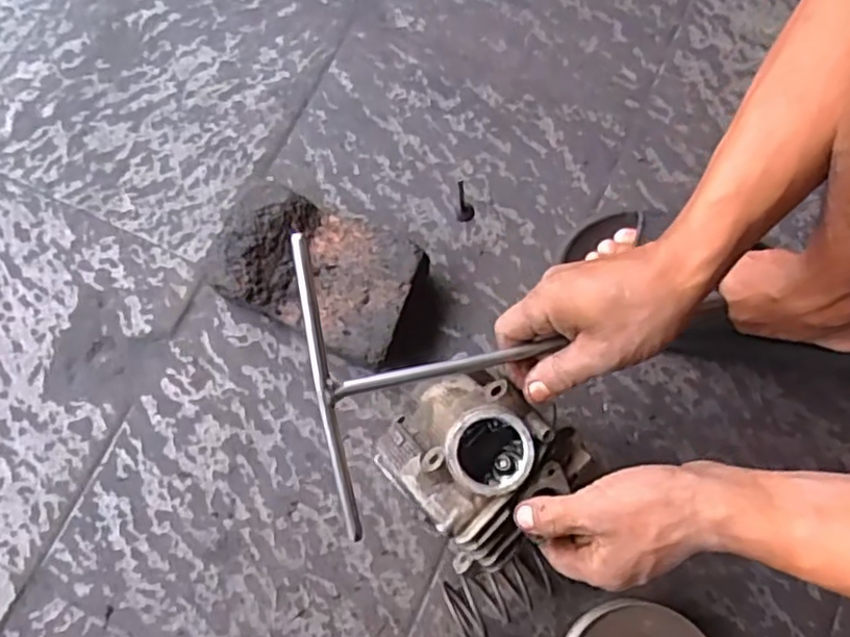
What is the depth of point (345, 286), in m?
0.573
